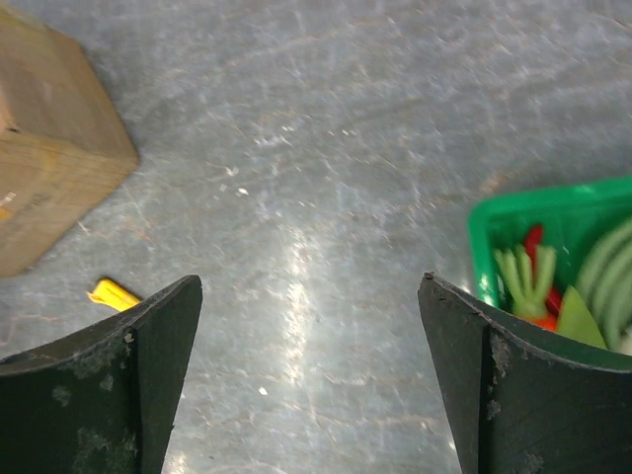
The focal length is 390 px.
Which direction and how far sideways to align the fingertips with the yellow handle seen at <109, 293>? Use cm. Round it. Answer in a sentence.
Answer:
It comes to 23 centimeters to the left.
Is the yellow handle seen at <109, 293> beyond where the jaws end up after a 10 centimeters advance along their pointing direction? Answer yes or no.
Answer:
yes
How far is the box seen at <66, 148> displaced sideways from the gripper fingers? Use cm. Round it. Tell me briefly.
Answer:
Roughly 21 centimeters to the left.
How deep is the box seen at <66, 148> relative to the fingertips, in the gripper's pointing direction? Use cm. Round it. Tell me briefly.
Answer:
Approx. 19 centimeters.
